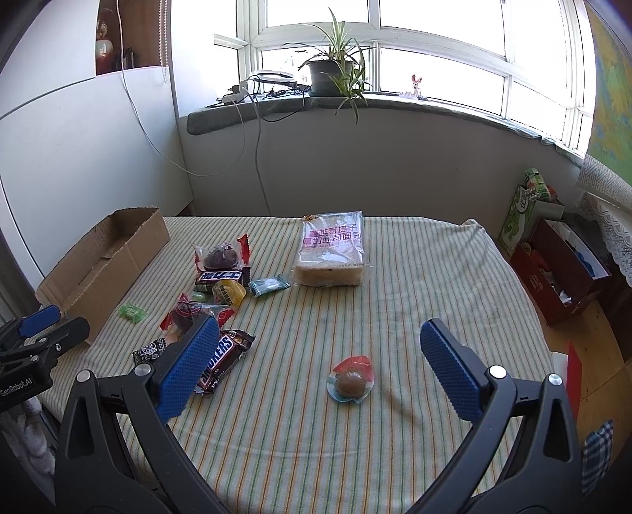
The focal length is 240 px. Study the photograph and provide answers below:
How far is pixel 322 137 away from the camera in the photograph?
0.640 meters

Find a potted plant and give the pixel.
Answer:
(329,75)

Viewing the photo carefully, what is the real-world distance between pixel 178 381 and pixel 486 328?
0.292 m

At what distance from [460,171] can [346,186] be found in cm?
37.5

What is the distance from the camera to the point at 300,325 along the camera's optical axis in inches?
9.82

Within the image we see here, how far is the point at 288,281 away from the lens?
0.305m

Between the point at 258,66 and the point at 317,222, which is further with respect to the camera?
the point at 258,66

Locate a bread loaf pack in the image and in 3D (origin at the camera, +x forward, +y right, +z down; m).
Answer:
(331, 249), at (0.293, 0.017, 0.000)

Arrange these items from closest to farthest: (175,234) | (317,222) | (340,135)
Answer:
(317,222)
(175,234)
(340,135)

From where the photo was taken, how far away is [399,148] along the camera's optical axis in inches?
24.98

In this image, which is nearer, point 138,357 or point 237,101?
point 138,357

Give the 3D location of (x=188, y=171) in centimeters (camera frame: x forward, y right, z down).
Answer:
(75.4, -46.3, -28.0)

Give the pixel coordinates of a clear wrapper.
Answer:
[351,382]

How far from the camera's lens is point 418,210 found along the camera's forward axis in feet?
2.432

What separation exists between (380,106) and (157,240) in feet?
2.052

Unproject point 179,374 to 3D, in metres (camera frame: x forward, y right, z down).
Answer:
(0.065, -0.047, 0.042)

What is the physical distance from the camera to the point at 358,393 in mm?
178

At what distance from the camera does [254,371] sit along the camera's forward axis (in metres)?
0.206

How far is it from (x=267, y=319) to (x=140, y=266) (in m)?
0.237

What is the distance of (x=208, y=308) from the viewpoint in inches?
9.20

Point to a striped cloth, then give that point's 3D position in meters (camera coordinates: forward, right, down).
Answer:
[414,277], at (0.296, 0.125, 0.035)
